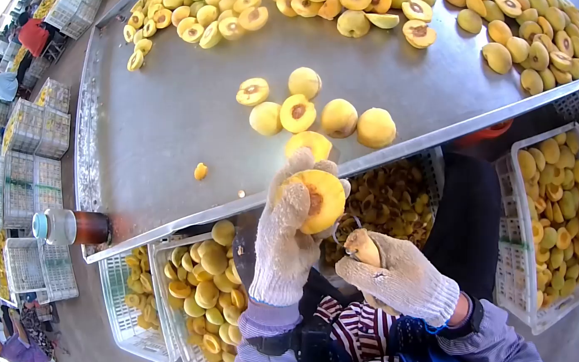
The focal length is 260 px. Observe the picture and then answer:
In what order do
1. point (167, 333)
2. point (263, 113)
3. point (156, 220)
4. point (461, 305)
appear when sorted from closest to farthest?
point (461, 305) < point (263, 113) < point (156, 220) < point (167, 333)

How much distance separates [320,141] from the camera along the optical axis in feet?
1.366

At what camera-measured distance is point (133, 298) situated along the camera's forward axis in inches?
33.40

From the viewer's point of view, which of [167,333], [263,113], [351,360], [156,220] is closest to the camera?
[351,360]

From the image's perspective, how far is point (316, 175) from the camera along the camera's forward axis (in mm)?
251

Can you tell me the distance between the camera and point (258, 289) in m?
0.264

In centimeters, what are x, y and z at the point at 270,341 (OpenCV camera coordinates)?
(-2.1, 18.9, 25.9)

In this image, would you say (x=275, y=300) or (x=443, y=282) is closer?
(x=443, y=282)

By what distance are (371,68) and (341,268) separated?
396 millimetres

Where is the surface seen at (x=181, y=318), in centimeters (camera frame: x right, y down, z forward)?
(-34.4, 44.0, 68.8)

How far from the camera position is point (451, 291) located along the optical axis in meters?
0.198

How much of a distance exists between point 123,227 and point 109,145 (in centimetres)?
28.1

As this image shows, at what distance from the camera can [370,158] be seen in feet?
1.268

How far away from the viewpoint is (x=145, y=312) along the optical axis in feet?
2.872

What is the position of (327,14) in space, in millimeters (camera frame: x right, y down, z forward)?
(83, -350, 456)

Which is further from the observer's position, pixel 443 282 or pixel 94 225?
pixel 94 225

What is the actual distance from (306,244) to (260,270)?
58 mm

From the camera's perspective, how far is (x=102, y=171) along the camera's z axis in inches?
26.56

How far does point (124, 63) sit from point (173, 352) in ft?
3.341

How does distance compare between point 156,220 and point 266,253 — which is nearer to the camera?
point 266,253

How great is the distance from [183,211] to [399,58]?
1.827 ft

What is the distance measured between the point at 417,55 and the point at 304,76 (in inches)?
9.32

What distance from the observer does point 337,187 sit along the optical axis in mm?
253
